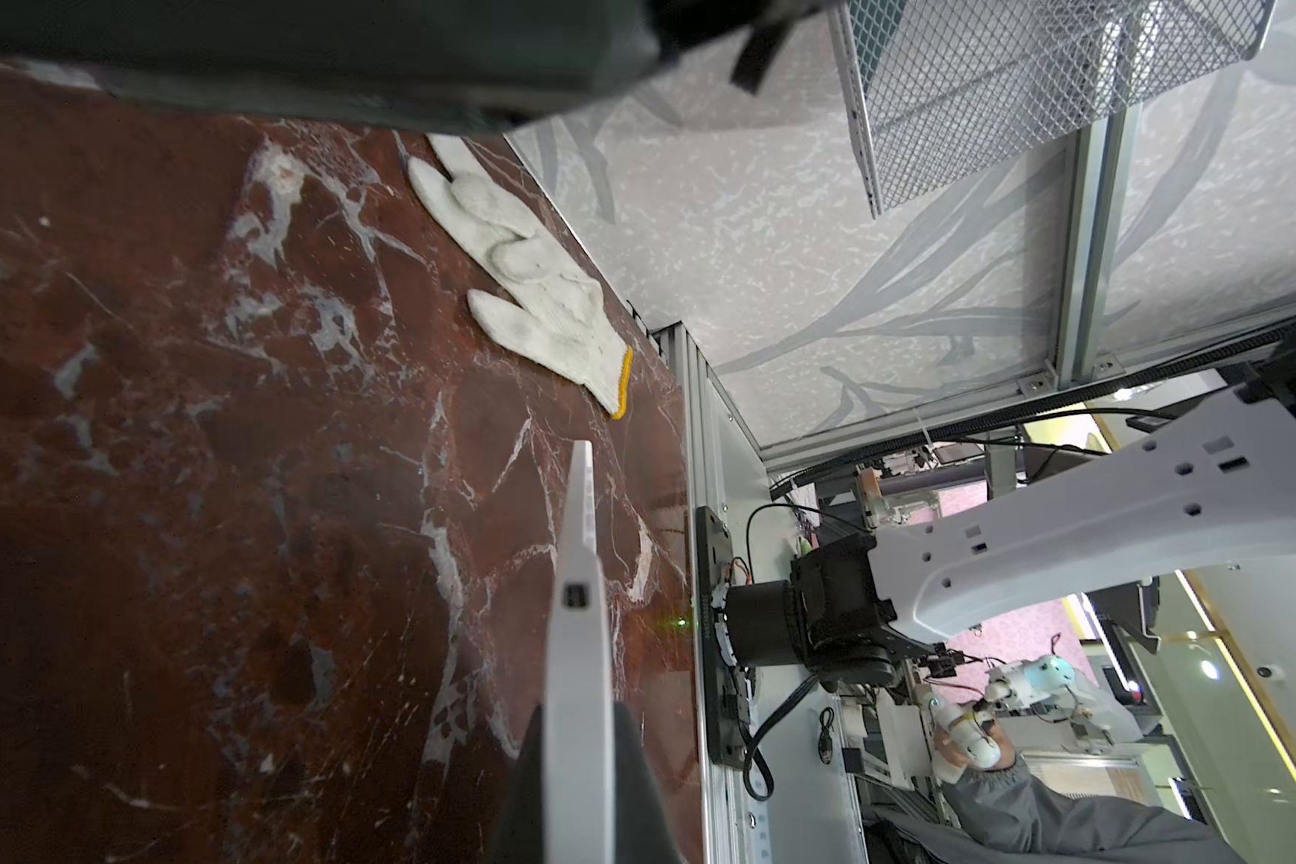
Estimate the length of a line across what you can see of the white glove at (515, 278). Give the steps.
Physical span ≈ 20.5 cm
Edge pixels: (409, 166), (626, 396)
Span in pixels = √((626 − 409)² + (396 − 166)²) = 316 px
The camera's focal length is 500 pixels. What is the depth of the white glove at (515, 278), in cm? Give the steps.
Distance from the camera = focal length × physical span / span in pixels = 500 × 20.5 / 316 = 32.4 cm
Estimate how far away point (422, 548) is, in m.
0.201
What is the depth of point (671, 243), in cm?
51.2
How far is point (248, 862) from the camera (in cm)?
13.2
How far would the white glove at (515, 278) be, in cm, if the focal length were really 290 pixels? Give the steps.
Distance from the camera = focal length × physical span / span in pixels = 290 × 20.5 / 316 = 18.8 cm
